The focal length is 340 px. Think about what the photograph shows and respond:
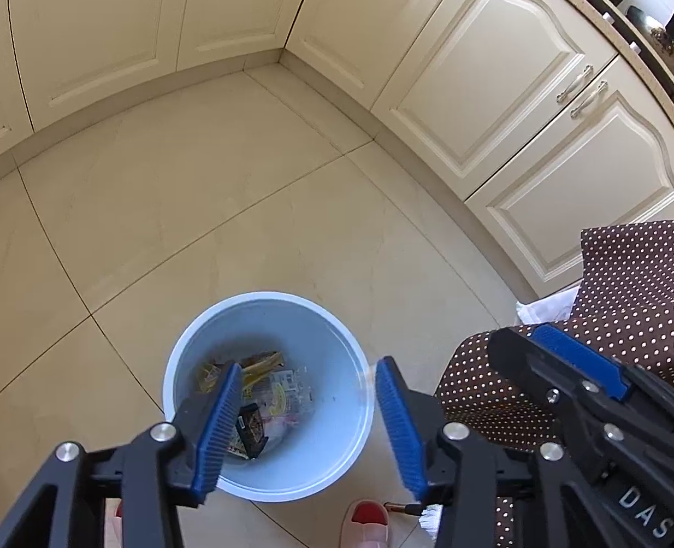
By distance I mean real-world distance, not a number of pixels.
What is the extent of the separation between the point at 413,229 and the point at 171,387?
789 mm

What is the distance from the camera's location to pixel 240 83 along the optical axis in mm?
936

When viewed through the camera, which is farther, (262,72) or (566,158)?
(262,72)

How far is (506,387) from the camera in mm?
341

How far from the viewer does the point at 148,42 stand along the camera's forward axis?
22.91 inches

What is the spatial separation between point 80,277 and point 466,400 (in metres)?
0.701

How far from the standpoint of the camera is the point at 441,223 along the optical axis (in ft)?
3.310

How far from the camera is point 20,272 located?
17.98 inches

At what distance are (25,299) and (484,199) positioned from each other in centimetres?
117.2

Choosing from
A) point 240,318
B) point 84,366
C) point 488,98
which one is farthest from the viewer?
point 488,98

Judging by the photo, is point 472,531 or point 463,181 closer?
point 472,531

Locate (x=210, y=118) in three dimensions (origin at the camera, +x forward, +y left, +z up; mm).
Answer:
(819, 343, 437)

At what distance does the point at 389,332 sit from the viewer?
2.503 feet

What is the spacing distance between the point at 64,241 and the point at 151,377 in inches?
13.72

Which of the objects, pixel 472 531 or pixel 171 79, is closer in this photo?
pixel 472 531

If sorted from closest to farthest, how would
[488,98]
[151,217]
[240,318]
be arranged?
[240,318] < [151,217] < [488,98]

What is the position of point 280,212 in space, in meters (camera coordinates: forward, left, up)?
(0.778, 0.132, 0.146)

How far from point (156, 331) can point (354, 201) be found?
1.943 ft

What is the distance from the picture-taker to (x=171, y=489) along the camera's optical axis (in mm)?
58

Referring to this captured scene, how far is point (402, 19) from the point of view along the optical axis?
2.357ft

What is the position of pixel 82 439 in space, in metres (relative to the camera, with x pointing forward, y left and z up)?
(0.407, 0.437, -0.290)

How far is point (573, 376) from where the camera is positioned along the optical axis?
0.299ft

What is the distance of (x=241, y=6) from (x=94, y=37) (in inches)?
16.90
